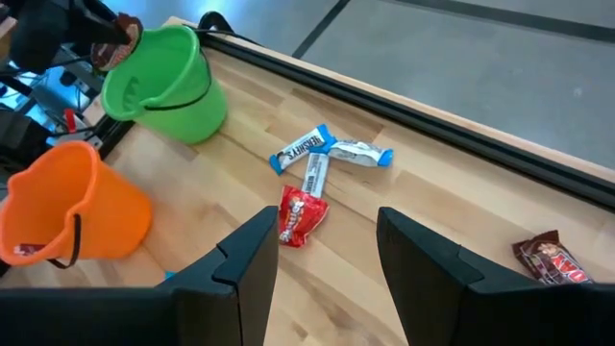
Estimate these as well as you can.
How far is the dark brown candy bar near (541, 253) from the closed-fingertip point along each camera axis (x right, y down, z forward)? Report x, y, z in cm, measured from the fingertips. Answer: (20.3, 5.6, 17.3)
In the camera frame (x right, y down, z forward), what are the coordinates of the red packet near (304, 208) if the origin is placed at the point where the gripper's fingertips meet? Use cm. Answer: (-1.3, 2.7, 28.3)
